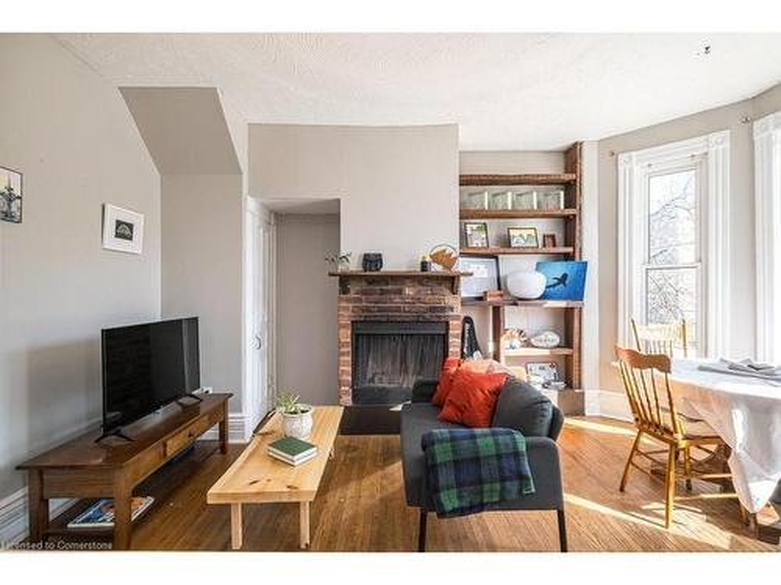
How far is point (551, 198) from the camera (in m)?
3.53
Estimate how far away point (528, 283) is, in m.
3.34
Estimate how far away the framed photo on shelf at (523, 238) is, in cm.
357.0
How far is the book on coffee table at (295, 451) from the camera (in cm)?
176.2
